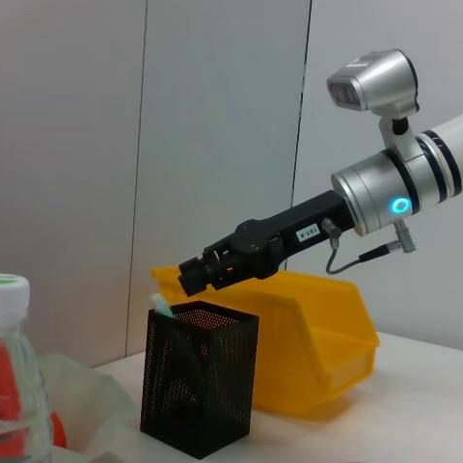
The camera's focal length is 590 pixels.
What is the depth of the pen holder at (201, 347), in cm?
52.0
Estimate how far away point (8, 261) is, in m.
0.558
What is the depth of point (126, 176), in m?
0.674
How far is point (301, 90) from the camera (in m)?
1.007
